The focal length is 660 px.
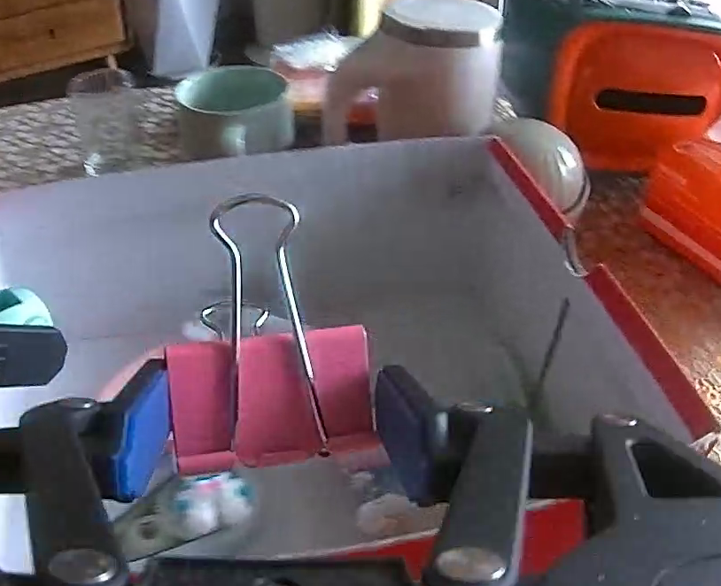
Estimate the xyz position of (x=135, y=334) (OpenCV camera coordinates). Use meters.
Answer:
(-0.127, 0.025, 0.361)

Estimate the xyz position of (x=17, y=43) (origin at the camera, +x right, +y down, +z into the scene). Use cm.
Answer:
(-87.0, -62.8, 143.6)

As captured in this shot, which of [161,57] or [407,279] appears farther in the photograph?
[161,57]

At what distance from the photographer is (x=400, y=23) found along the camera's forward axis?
1.321 ft

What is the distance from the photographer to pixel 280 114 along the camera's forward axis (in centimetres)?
44.8

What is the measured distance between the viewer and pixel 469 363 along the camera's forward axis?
35.3 cm

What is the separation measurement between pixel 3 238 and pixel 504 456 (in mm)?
297

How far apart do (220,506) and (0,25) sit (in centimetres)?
160.1

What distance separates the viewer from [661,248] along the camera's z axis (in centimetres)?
43.8

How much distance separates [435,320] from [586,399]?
0.404 ft

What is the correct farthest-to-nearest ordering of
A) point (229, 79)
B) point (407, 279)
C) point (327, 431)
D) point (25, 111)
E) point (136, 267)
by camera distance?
point (25, 111), point (229, 79), point (407, 279), point (136, 267), point (327, 431)

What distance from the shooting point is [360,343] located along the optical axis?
14.3cm

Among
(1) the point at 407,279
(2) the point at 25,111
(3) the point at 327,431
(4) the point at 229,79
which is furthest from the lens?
(2) the point at 25,111

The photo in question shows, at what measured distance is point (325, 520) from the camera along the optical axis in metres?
0.279

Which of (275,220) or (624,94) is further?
(624,94)

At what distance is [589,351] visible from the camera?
0.863 feet

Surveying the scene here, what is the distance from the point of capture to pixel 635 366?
0.755 ft

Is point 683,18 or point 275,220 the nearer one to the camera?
point 275,220

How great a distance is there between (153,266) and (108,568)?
0.295 m

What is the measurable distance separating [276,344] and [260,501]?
0.556 feet

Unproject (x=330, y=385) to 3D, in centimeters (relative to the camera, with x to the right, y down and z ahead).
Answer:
(-0.6, 2.0, 14.0)

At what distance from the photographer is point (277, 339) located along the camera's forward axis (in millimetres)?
140

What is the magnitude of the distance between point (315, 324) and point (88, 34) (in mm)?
1499
